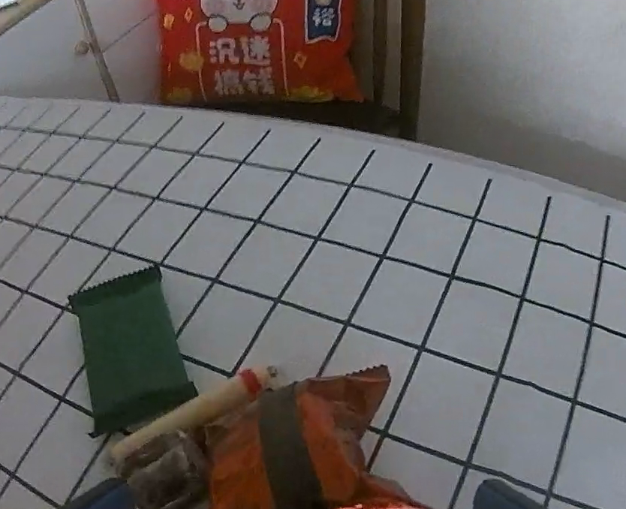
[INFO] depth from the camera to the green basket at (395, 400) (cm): not in this picture
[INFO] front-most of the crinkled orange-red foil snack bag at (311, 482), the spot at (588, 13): crinkled orange-red foil snack bag at (311, 482)
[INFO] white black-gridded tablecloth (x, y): (469, 264)
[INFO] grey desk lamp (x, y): not in view
